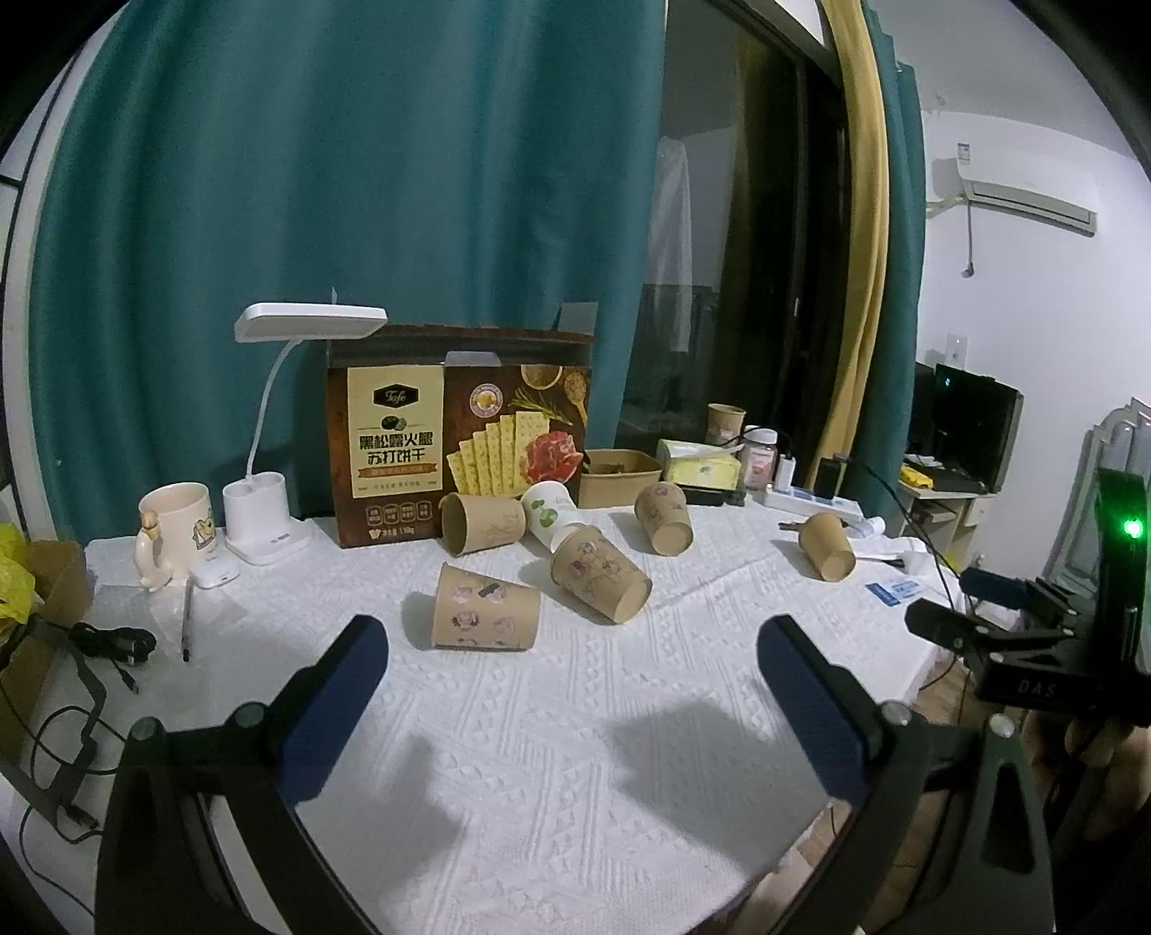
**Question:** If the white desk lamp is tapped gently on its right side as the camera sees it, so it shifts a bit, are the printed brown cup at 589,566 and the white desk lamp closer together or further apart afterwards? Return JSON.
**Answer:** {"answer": "further apart"}

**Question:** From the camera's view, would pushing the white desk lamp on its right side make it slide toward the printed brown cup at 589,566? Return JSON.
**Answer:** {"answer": "no"}

